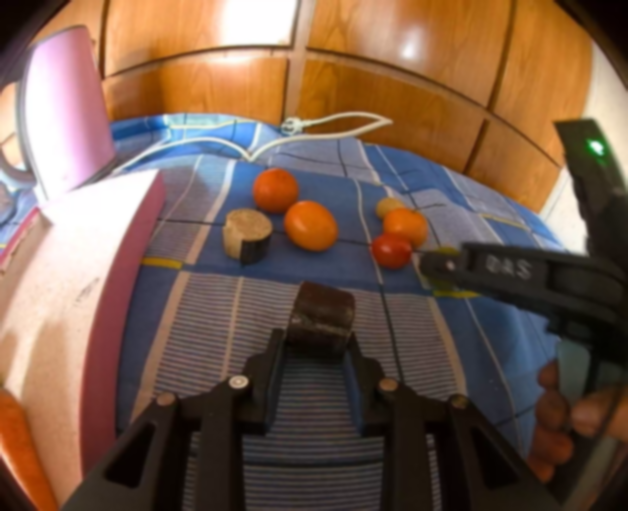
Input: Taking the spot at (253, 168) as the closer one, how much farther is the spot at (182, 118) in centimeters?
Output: 7.7
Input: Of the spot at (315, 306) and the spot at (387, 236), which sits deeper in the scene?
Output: spot at (387, 236)
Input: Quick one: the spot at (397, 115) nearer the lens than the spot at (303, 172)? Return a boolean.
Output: false
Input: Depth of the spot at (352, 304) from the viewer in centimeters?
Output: 11.4
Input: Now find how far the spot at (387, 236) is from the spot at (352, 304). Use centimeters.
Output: 8.4
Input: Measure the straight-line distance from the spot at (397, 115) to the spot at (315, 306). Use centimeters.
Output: 40.8
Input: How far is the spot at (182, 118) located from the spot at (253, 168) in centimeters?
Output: 23.4
